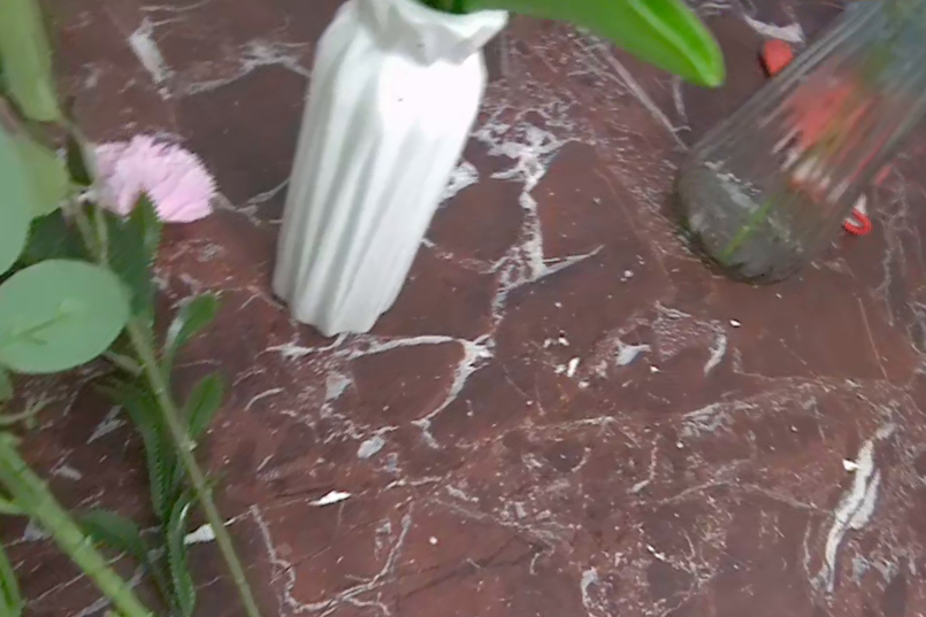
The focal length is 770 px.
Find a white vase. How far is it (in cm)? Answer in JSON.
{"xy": [373, 149], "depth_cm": 27.1}
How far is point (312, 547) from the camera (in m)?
0.320
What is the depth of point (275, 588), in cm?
30.7
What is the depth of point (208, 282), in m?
0.363
